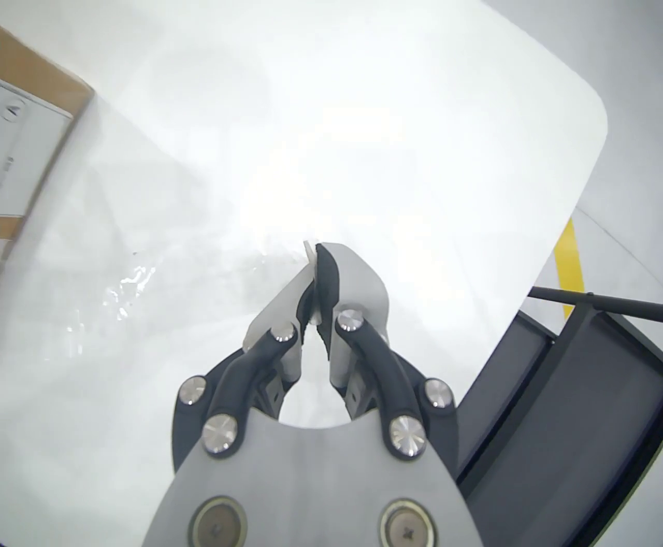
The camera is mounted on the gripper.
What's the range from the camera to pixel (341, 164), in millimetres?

149 millimetres

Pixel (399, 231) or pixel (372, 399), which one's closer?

Pixel (372, 399)

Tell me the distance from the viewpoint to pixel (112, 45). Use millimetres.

137 millimetres

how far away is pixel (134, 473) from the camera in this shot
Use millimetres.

164 millimetres

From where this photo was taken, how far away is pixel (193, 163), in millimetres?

146 millimetres

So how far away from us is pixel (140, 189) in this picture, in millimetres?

147 millimetres

